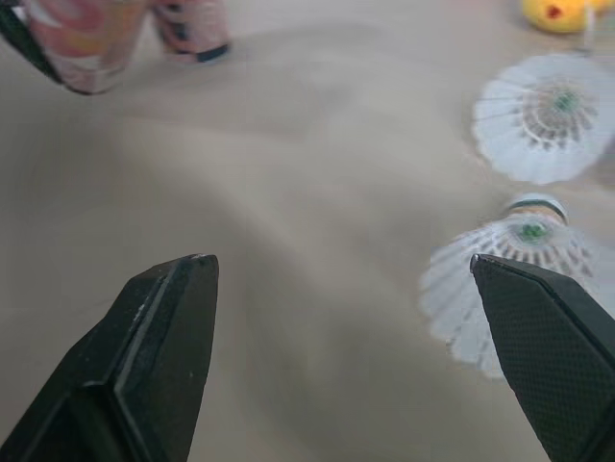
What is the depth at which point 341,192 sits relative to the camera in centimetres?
20.4

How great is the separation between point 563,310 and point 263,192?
163 millimetres

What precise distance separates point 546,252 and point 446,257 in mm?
39

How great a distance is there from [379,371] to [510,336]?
0.054m

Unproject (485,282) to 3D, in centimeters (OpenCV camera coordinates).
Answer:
(4.6, 1.3, 9.7)

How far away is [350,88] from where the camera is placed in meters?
0.288

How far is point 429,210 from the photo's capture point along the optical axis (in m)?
0.189

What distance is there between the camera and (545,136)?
20.6 cm

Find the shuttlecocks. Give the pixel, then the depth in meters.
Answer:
[543,116], 0.209 meters

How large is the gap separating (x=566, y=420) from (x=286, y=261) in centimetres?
12.1

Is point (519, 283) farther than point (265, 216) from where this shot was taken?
No

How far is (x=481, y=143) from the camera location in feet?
0.723

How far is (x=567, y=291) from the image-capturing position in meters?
0.072

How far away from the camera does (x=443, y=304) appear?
5.87 inches

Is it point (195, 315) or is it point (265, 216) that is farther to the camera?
point (265, 216)

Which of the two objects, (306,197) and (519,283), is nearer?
(519,283)

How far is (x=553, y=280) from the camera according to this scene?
0.247 ft

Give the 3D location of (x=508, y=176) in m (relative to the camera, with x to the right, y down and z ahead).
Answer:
(0.107, -0.029, 0.200)
